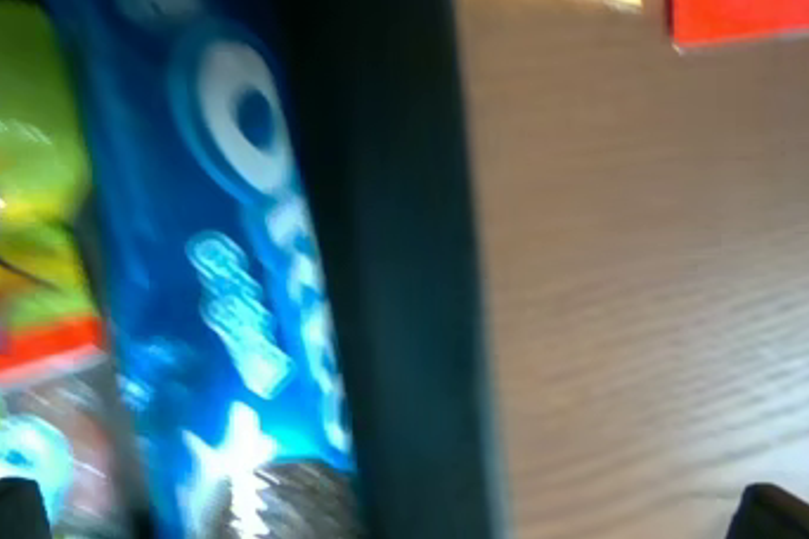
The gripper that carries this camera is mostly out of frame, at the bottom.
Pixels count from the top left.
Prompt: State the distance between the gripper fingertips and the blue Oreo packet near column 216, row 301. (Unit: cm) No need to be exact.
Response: Approx. 6 cm.

